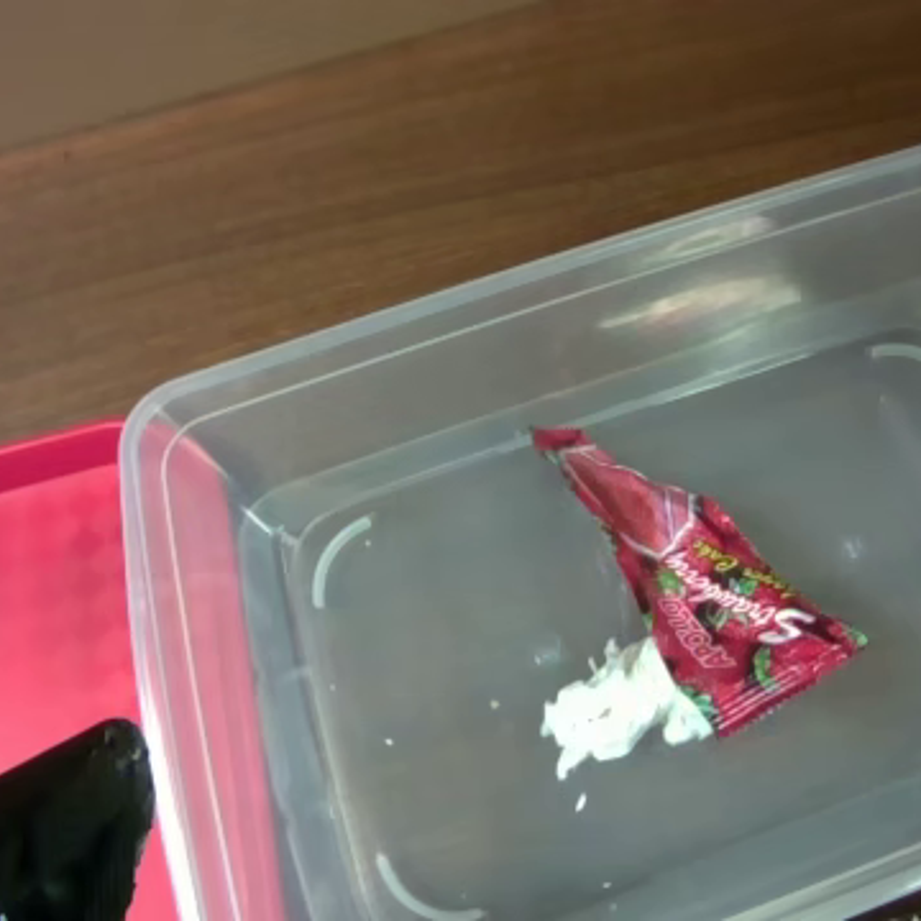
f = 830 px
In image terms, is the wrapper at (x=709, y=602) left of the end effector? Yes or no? no
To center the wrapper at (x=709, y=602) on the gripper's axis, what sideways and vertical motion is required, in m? Go 0.051 m to the right and 0.081 m down.
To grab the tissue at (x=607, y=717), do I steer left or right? The answer is right.
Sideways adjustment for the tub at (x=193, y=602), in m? Maybe 0.099 m to the left.
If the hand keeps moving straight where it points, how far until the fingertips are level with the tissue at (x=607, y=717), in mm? I'd say 139 mm.
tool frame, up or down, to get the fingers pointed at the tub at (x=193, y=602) To aim directly at the tub at (x=193, y=602), the end effector must shift, in its own frame, down.
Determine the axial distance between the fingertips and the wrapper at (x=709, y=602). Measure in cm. Around 15.1 cm to go.
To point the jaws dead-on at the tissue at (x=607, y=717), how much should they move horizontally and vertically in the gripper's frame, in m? To line the gripper up with the tissue at (x=607, y=717) in its own frame, it should move 0.019 m to the right and 0.118 m down.
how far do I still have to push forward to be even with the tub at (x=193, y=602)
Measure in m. About 0.120 m.
